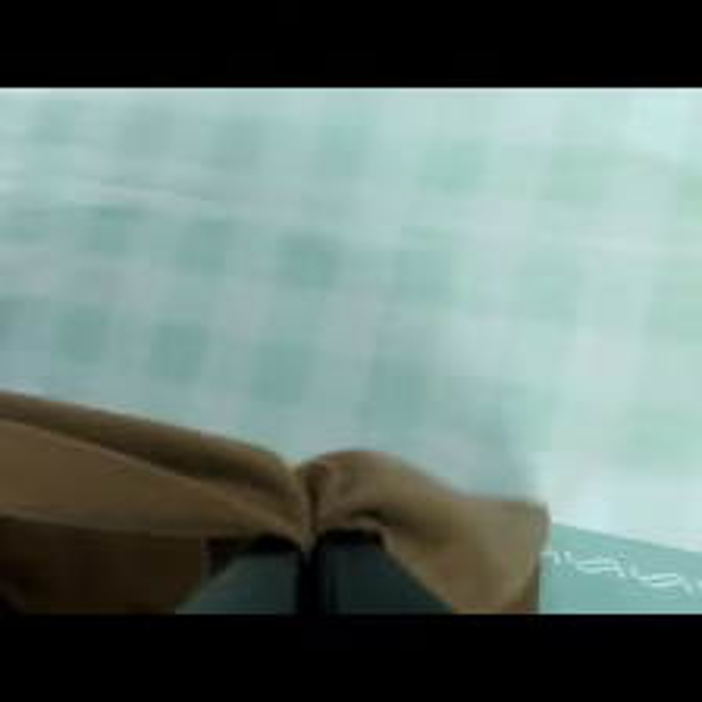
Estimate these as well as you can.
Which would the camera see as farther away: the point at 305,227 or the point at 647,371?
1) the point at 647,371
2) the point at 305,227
2

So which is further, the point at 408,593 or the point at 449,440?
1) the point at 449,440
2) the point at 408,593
1

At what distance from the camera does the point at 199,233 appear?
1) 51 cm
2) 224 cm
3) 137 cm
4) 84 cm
1

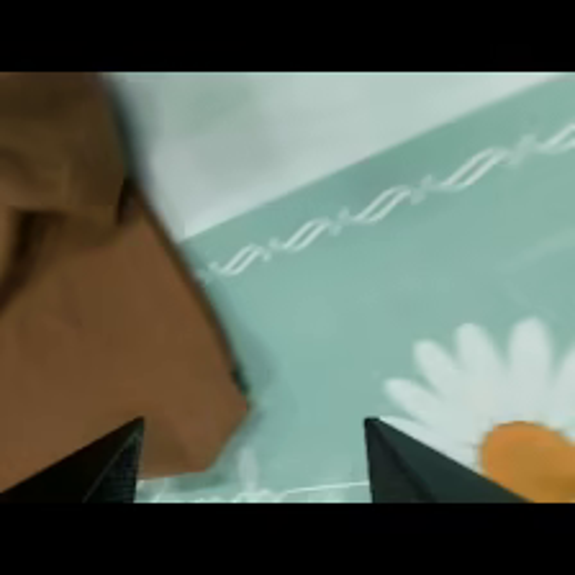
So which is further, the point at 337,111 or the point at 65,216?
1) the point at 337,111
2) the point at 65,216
2

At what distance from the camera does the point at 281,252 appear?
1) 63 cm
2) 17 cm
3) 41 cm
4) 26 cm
4

